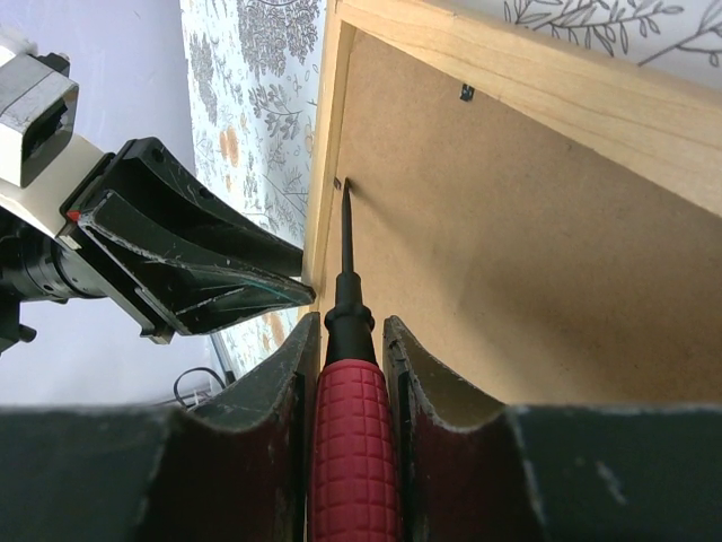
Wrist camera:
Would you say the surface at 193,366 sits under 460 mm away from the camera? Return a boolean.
False
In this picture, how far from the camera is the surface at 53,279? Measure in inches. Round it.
The depth of the surface at 53,279 is 10 in.
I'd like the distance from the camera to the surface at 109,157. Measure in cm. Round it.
Measured from the camera, the surface at 109,157 is 24 cm away.
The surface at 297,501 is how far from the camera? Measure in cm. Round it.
The z-distance from the camera to the surface at 297,501 is 8 cm.
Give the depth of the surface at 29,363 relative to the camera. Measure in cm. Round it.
The surface at 29,363 sits 74 cm from the camera.
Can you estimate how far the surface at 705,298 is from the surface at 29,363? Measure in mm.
The vector from the surface at 29,363 to the surface at 705,298 has a length of 922 mm.
